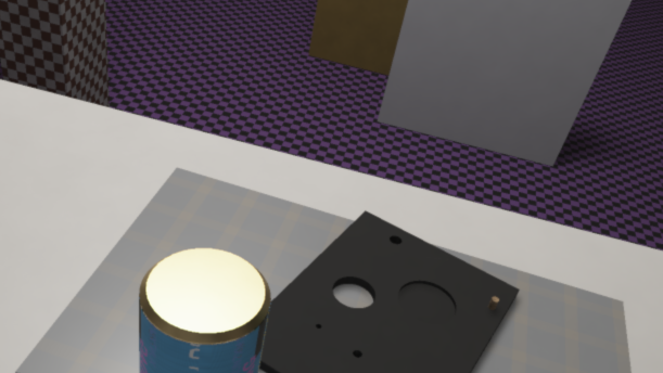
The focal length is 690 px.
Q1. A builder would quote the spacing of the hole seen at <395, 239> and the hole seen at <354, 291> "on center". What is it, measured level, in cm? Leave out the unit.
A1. 8

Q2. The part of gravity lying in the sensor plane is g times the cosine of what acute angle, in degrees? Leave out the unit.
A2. 36

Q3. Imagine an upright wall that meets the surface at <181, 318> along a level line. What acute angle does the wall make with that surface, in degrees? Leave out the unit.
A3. 90

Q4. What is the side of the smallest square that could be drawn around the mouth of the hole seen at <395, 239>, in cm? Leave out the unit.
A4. 1

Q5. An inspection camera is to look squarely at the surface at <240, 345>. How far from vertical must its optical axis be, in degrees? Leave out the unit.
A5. 90

